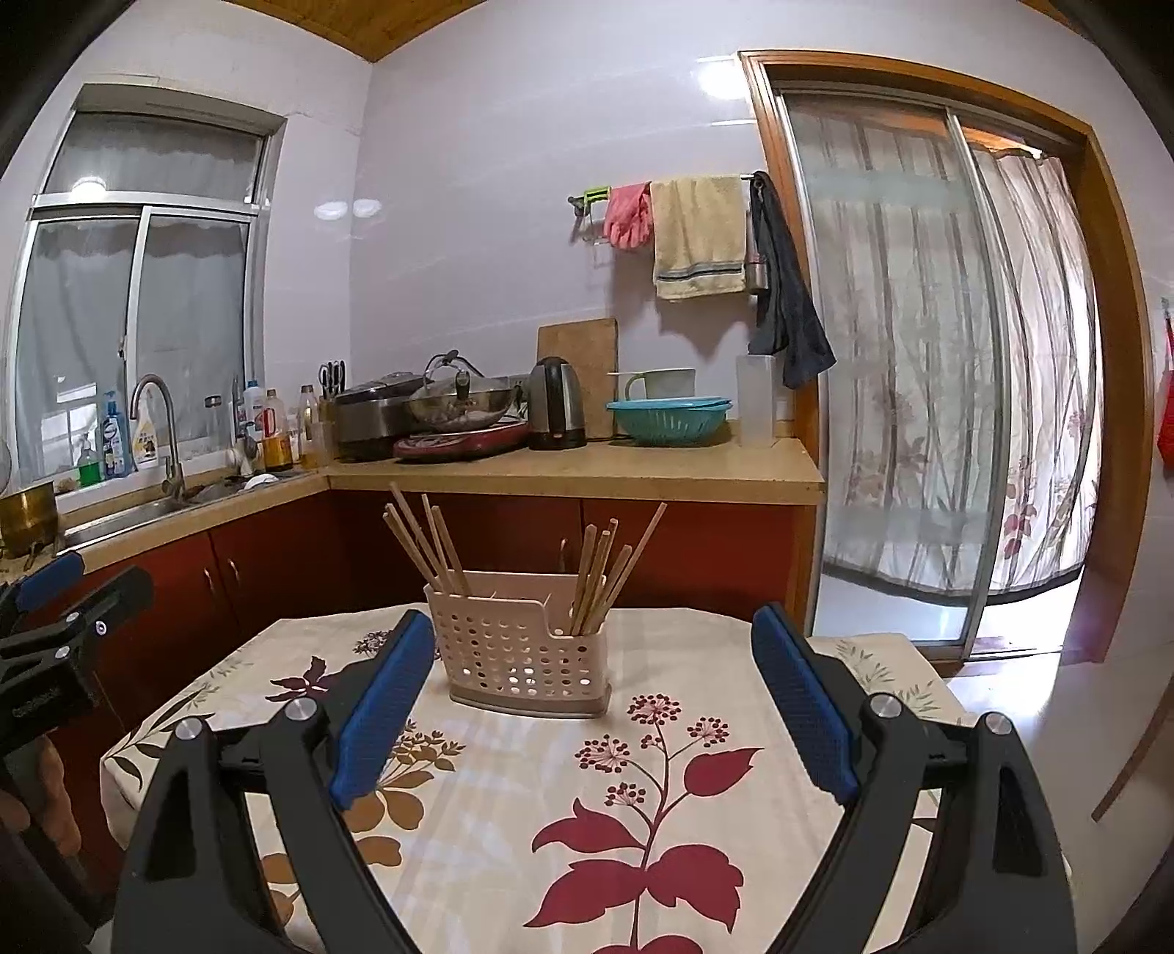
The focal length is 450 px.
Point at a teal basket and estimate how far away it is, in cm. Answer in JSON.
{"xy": [650, 425], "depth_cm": 103.5}
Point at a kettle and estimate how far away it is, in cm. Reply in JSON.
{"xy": [556, 398], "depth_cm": 107.7}
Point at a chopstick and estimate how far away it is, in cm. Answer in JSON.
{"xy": [613, 591], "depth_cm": 39.1}
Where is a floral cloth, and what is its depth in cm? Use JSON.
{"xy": [670, 823], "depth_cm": 29.6}
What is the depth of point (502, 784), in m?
0.348
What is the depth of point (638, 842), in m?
0.279
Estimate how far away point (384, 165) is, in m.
1.430
